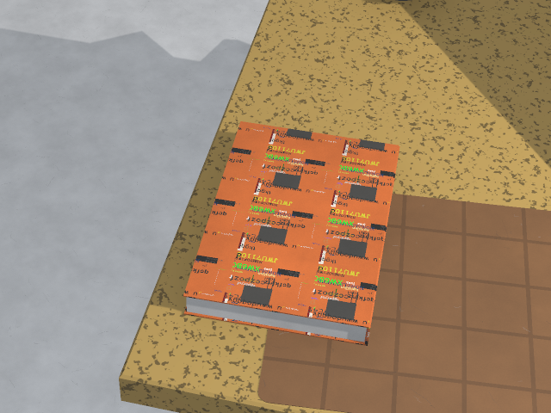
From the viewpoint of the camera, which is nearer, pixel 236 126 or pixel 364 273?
pixel 364 273

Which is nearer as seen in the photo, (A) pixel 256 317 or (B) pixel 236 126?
(A) pixel 256 317

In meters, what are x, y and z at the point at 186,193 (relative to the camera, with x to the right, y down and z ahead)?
(-0.144, -0.022, 1.768)

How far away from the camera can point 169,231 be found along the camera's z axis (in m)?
1.705

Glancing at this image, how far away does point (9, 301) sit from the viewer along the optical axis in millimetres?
1594

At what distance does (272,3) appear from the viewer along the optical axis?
1.023 meters

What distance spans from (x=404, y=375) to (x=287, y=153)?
20.9 centimetres

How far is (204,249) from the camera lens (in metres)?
0.769

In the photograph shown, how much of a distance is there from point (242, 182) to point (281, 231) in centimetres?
5.8

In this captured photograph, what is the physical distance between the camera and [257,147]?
84.8 cm

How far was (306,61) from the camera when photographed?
96.1 cm

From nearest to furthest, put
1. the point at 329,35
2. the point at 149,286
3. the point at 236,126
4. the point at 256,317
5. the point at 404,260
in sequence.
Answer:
the point at 256,317 < the point at 404,260 < the point at 236,126 < the point at 329,35 < the point at 149,286

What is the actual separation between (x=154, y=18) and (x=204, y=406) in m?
1.486

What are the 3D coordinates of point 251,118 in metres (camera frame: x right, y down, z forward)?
(-0.020, -0.073, 0.904)

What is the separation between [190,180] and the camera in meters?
1.790

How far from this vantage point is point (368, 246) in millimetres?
778

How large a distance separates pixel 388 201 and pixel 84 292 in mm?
889

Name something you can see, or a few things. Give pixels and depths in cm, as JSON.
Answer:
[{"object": "book", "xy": [296, 234], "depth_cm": 78.3}]
